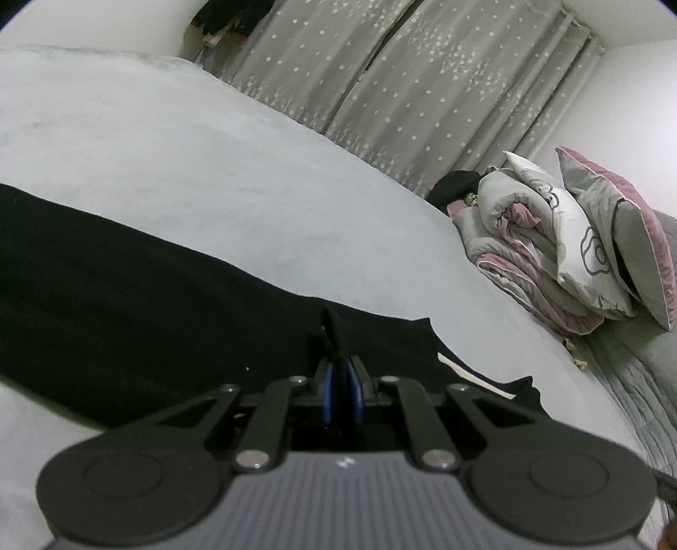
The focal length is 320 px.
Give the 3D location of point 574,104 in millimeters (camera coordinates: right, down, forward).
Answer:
(1856, -1536, 1716)

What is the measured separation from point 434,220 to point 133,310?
0.93 m

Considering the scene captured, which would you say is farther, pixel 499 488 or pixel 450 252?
pixel 450 252

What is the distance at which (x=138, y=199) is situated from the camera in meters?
0.20

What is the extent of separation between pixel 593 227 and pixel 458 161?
64.70 inches

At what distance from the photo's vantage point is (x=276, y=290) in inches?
7.80

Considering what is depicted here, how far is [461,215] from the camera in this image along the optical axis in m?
1.14

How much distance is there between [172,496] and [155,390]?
0.248 ft

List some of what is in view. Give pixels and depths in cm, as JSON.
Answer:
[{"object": "bed", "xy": [211, 169], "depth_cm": 31.6}]

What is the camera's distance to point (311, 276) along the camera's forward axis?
0.26 meters

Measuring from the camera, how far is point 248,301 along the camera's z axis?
0.573ft

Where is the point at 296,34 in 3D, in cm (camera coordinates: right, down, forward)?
(-36.4, -188.7, 171.1)

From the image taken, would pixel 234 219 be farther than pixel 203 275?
Yes

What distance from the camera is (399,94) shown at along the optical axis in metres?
1.91

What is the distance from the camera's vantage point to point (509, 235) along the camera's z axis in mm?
764

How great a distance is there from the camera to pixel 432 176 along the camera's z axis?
2.17 metres

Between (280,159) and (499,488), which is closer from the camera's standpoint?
(499,488)

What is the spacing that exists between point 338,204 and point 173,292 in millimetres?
357
